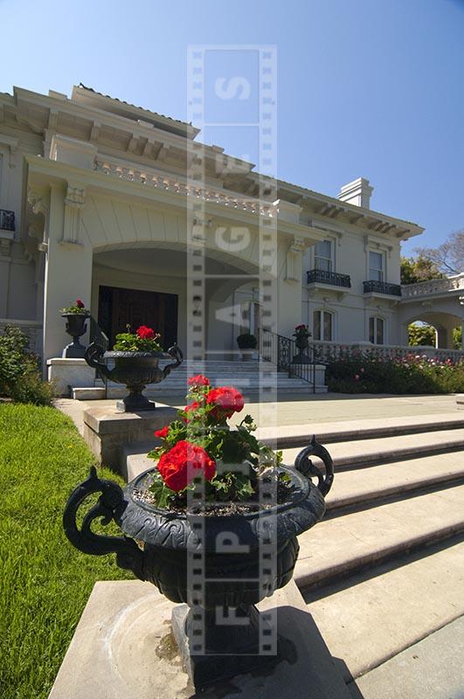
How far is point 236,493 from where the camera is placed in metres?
1.34

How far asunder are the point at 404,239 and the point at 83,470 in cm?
2268

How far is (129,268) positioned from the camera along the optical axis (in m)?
13.7

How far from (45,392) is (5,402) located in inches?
25.7

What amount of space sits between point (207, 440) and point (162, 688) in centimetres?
90

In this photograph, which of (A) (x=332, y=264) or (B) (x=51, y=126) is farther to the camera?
(A) (x=332, y=264)

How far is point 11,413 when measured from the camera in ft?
16.7

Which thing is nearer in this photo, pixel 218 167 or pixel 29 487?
pixel 29 487

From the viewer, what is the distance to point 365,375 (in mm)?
12141

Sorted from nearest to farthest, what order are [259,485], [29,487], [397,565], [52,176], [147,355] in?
[259,485]
[397,565]
[29,487]
[147,355]
[52,176]

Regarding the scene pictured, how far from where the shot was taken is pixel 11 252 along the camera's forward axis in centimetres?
1200

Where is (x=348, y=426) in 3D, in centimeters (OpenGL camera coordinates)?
(149, -99, -467)

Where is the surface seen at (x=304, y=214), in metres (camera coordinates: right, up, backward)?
(3.64, 6.77, -18.28)

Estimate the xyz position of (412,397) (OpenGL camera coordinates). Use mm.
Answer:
(5003, -1342, -10086)

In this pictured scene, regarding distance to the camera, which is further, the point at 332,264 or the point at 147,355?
the point at 332,264

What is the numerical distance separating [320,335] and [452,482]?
49.2 feet

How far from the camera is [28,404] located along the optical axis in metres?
5.96

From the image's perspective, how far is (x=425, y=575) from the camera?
237cm

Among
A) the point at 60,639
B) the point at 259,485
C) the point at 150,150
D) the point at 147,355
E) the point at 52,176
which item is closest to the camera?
the point at 259,485

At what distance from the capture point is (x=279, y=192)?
1714cm

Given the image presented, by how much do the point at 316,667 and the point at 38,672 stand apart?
1.15 m

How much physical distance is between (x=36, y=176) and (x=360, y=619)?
33.0 ft

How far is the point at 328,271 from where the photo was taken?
61.8ft
